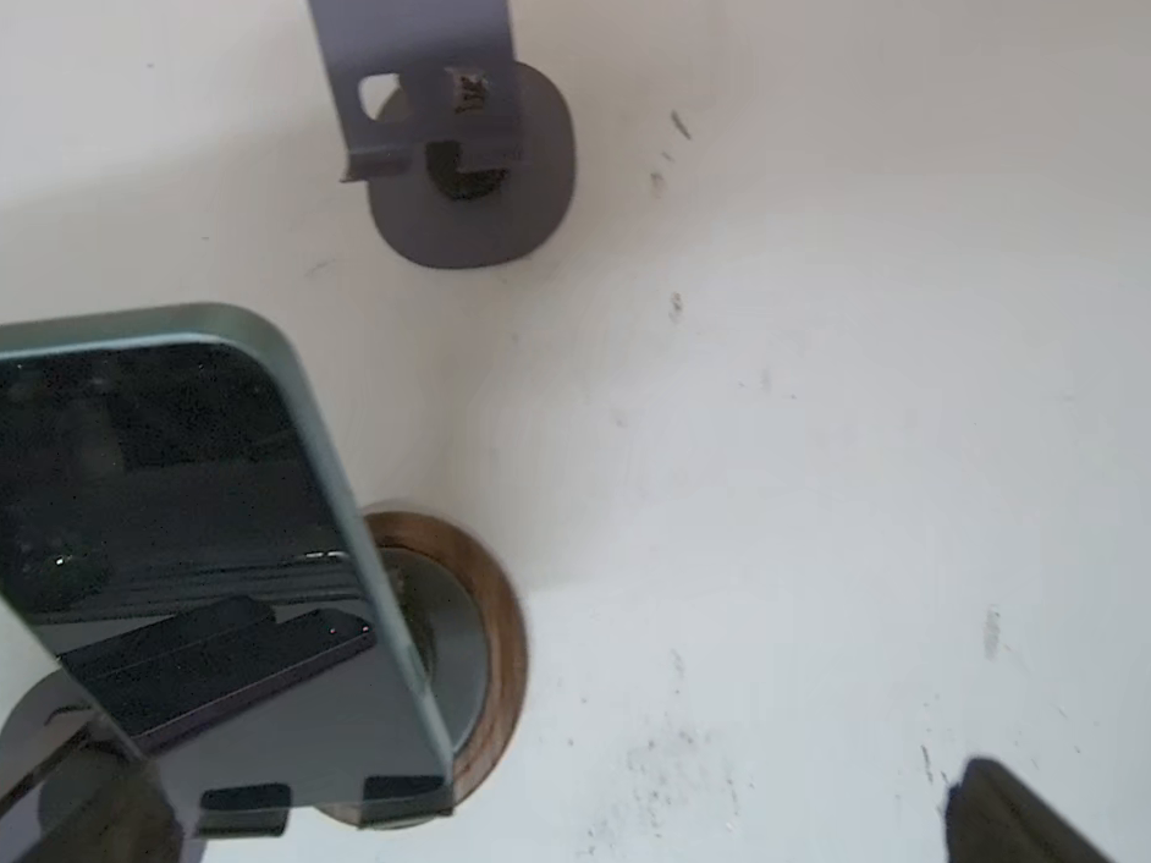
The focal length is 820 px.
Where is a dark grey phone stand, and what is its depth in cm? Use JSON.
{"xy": [462, 153], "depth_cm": 26.1}
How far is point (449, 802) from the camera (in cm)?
21.1
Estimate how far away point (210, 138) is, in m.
0.333
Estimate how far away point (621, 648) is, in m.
0.272
